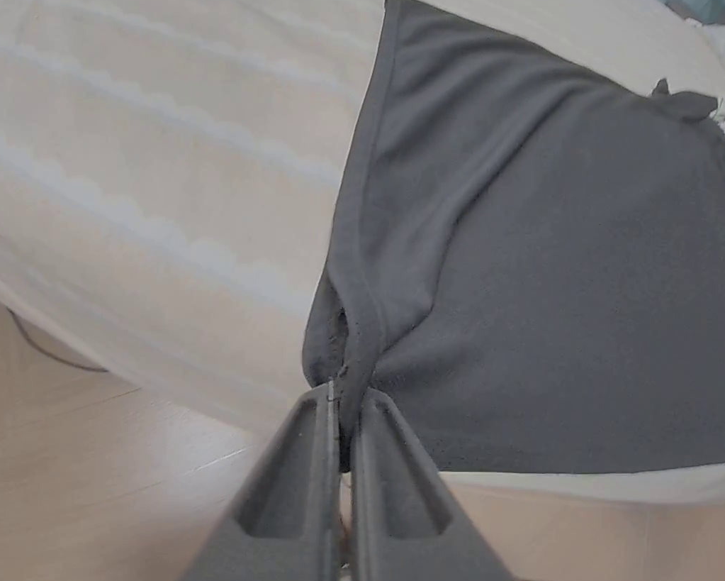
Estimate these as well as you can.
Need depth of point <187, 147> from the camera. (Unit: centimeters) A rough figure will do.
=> 19 cm
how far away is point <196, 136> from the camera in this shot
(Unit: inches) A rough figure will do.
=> 8 in
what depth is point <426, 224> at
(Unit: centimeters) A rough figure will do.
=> 20 cm
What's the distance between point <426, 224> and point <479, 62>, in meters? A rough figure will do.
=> 0.20 m
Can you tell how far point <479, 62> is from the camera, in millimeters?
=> 287 mm
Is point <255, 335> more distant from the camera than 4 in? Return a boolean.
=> True
